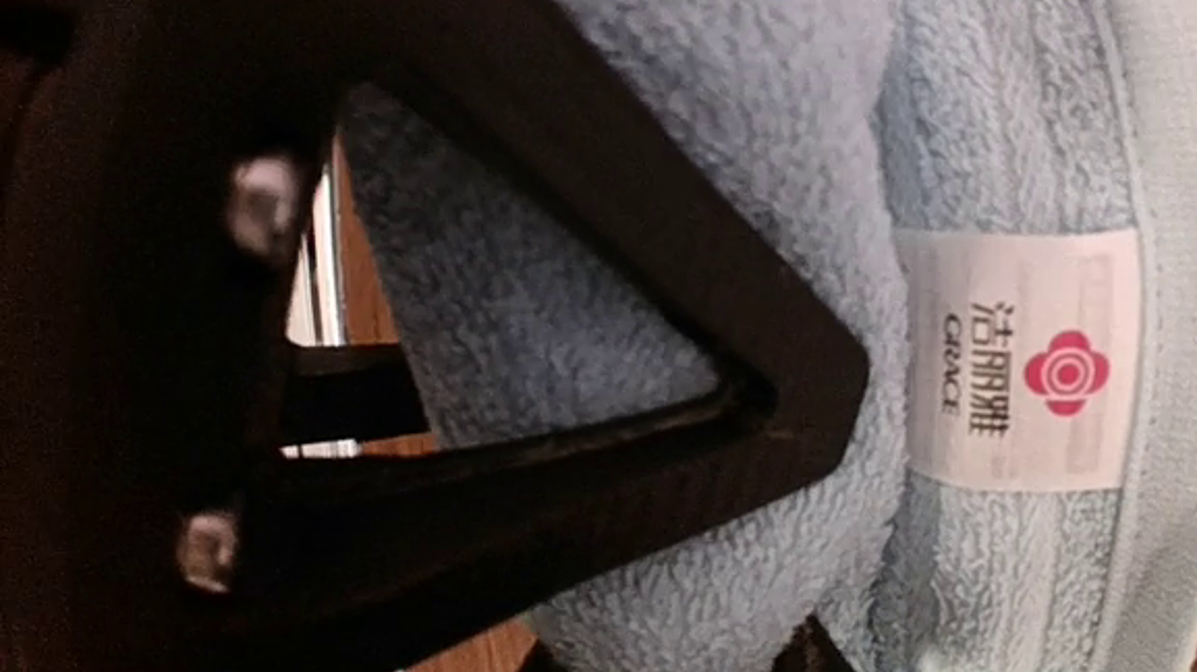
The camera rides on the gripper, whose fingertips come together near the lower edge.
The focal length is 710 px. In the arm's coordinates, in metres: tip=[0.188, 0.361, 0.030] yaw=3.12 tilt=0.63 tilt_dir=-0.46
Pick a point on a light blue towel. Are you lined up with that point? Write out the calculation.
Light blue towel: at (992, 61)
Going straight down, the gripper lands at: (685, 640)
Offset right in the image ≈ 0.034 m
Offset up in the image ≈ 0.078 m
Image right, in the arm's axes = (cos(yaw), sin(yaw)) = (cos(3.12), sin(3.12)) = (-1.000, 0.022)
Image up, in the arm's axes = (-sin(yaw), cos(yaw)) = (-0.022, -1.000)
Move = offset right * image right + offset up * image up = 0.034 * (-1.000, 0.022) + 0.078 * (-0.022, -1.000) = (-0.036, -0.077) m
Goal = tip + move = (0.188, 0.361) + (-0.036, -0.077) = (0.152, 0.284) m
Length of the move = sqrt((-0.036)^2 + (-0.077)^2) = 0.085 m
Lined up (within 0.02 m)? 0.085 >= 0.02, so no
